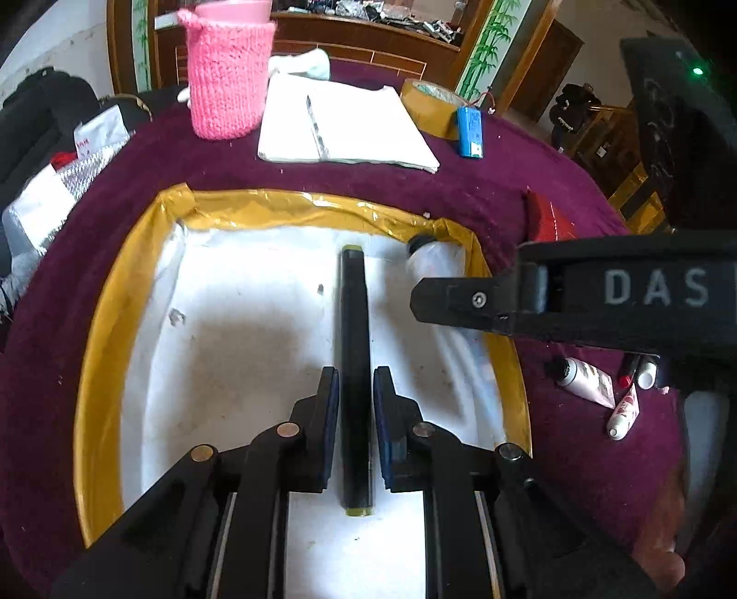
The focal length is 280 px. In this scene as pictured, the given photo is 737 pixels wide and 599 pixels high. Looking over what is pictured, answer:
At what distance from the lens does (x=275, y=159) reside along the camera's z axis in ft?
0.70

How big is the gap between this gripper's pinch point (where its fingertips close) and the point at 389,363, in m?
0.02

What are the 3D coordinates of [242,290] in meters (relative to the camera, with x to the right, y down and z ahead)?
(-0.061, -0.007, 0.147)

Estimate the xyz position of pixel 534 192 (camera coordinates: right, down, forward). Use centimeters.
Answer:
(22.0, -13.6, 27.8)

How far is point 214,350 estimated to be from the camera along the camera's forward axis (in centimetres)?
13.2

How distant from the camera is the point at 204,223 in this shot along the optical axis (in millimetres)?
137

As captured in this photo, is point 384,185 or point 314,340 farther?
point 384,185

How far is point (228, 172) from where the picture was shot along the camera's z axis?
200 millimetres

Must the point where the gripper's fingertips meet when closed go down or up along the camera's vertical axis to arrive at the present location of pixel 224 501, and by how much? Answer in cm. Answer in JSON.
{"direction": "down", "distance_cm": 1.8}

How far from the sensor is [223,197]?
129 millimetres

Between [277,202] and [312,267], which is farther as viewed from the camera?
[312,267]

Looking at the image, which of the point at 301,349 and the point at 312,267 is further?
the point at 312,267

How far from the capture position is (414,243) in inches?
6.46

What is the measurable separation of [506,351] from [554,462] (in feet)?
0.38

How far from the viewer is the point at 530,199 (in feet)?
0.92

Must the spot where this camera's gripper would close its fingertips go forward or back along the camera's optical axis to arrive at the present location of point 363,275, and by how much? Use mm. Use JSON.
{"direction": "forward", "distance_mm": 27}

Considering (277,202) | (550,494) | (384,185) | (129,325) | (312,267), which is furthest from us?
(384,185)

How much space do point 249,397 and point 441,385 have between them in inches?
3.88

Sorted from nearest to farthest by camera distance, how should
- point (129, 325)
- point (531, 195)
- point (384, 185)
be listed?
point (129, 325) → point (384, 185) → point (531, 195)

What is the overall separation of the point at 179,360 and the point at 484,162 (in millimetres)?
384

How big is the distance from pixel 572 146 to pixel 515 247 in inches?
131.99

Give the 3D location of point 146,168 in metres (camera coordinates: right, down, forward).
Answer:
(-0.190, -0.123, 0.186)

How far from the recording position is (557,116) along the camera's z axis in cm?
189.1

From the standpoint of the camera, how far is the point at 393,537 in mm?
104

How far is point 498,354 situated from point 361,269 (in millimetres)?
87

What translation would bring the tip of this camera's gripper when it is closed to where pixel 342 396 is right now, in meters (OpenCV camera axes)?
(-0.006, 0.008, -0.003)

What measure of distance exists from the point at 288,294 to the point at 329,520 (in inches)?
4.73
